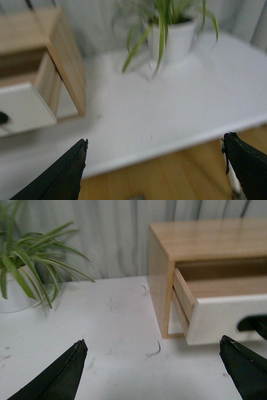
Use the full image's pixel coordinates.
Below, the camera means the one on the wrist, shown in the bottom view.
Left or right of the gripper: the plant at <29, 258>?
left
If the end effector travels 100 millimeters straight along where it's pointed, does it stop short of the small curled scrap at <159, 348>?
yes
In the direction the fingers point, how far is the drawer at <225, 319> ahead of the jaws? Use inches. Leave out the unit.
3.7
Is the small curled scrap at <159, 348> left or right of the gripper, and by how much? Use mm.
51 right
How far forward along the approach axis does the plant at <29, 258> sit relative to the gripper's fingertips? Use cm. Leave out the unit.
34.5
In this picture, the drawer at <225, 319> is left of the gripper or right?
right
